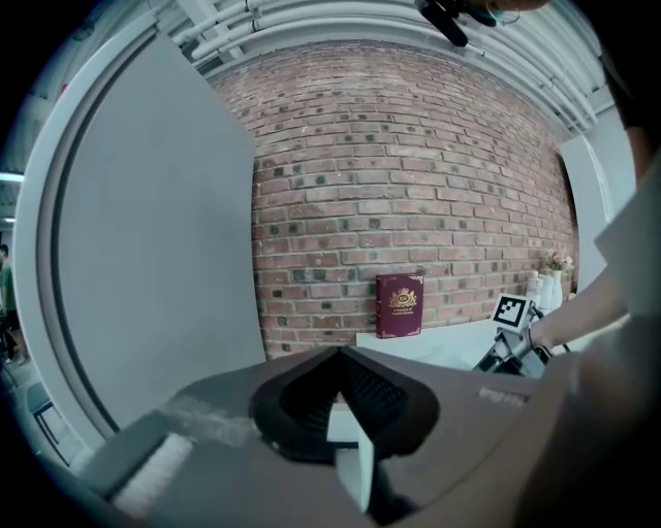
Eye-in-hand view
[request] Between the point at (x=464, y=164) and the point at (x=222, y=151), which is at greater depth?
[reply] point at (x=464, y=164)
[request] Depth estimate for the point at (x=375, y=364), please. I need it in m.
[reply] 0.08
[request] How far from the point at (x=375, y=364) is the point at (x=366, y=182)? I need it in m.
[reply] 0.57
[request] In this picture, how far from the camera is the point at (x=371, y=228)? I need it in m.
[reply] 0.52
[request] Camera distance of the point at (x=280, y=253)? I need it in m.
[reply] 0.55
